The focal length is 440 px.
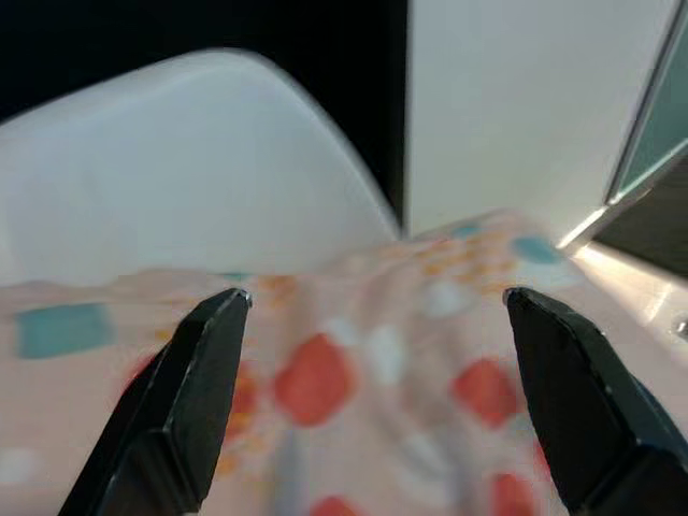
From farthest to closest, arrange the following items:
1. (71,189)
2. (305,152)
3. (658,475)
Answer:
1. (305,152)
2. (71,189)
3. (658,475)

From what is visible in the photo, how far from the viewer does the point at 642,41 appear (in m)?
0.897

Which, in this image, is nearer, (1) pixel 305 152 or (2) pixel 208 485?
(2) pixel 208 485

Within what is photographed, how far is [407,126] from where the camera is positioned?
59.5 centimetres

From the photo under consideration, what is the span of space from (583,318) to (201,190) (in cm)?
31.4

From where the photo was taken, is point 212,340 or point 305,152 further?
point 305,152

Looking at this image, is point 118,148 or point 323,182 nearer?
point 118,148

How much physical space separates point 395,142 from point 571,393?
543mm

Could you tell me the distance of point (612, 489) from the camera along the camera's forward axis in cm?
7.0

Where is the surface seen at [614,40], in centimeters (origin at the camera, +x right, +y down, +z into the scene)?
(51.6, -42.0, 84.3)

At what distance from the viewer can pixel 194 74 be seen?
13.24 inches

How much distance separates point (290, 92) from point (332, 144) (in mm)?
63

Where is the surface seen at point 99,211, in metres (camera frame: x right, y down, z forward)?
(-0.166, -0.031, 0.291)

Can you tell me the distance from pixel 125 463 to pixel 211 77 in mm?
342

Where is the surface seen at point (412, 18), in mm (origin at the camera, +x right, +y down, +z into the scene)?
(78, -287, 526)

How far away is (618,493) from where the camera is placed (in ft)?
0.227

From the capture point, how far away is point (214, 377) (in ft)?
0.284

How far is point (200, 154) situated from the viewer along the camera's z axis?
34.8 cm

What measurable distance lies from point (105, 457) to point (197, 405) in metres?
0.017

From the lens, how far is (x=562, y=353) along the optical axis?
85mm

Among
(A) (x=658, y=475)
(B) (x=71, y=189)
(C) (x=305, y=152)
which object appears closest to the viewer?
(A) (x=658, y=475)

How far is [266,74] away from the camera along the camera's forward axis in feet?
1.258

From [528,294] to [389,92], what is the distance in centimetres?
50.0
